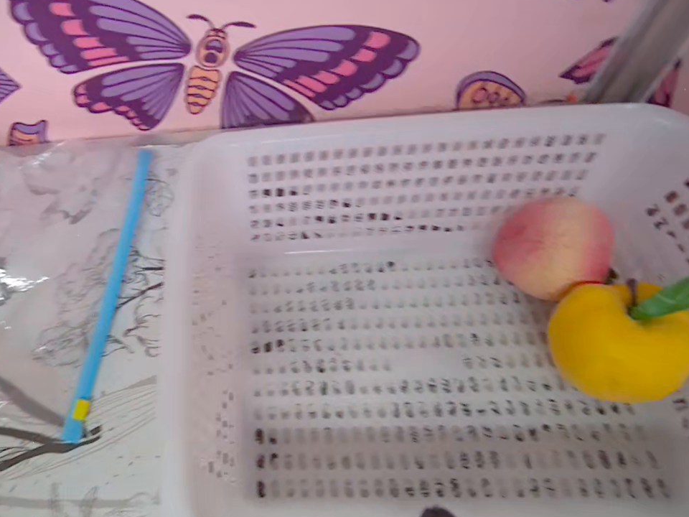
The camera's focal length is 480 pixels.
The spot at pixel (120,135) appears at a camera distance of 49.7 centimetres.
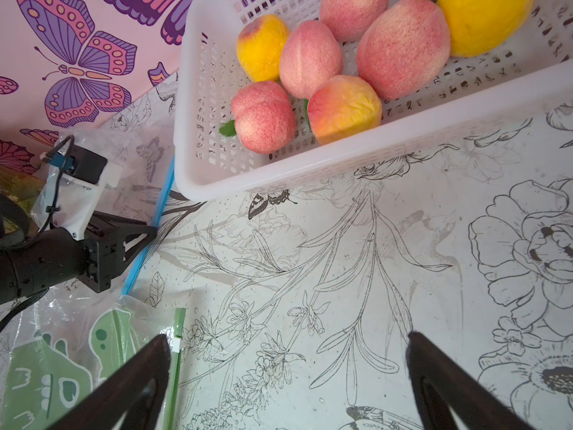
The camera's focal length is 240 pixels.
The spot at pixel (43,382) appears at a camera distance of 37.1 centimetres.
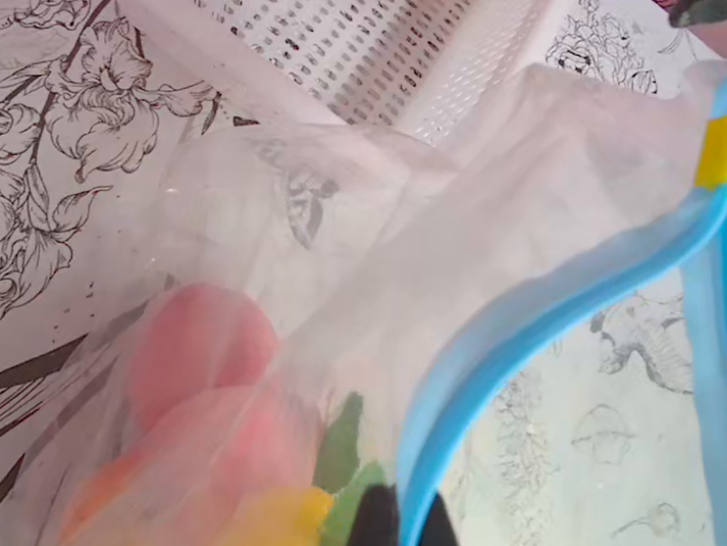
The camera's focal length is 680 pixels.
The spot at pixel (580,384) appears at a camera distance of 46.5 centimetres.
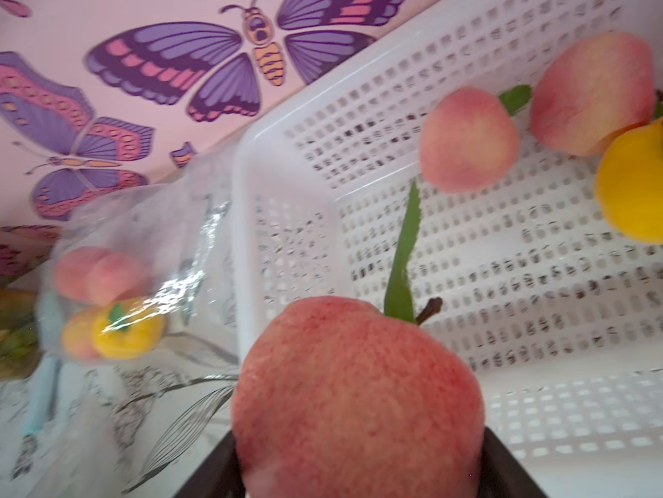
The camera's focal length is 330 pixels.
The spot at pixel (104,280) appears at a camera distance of 43.7 centimetres.
